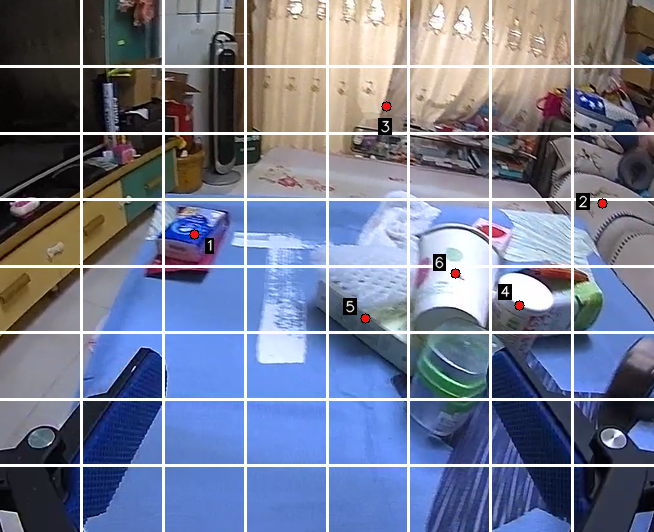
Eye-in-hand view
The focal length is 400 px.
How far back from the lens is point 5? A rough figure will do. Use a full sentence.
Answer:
In this image, the depth of point 5 is roughly 13 inches.
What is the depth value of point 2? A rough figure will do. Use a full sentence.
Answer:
Along the camera's viewing axis, point 2 is 60 inches out.
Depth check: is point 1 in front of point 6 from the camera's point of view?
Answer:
No.
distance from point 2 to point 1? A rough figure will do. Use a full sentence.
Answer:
Point 1 lies at a distance from point 2 of about 73 inches.
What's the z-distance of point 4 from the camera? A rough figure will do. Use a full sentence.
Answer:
Along the camera's viewing axis, point 4 is 10 inches out.
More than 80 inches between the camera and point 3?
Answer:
Yes.
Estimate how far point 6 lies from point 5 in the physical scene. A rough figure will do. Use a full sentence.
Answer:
The distance separating point 5 and point 6 is roughly 3 inches.
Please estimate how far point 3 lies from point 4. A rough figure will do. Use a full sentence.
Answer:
The straight-line distance between point 3 and point 4 is 111 inches.
